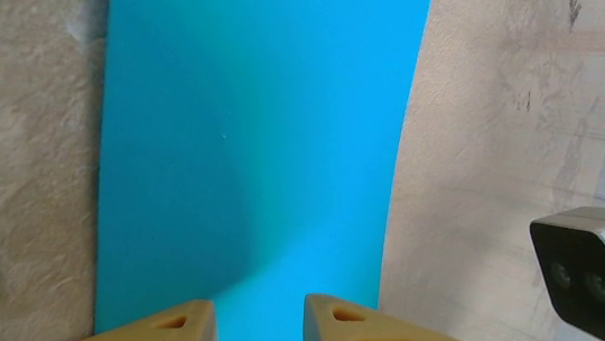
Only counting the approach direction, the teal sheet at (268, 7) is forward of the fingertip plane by 2.2 centimetres.
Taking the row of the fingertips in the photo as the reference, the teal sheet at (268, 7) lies above it.
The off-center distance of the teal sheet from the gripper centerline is 0.2 centimetres to the right.
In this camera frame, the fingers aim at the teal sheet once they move up.
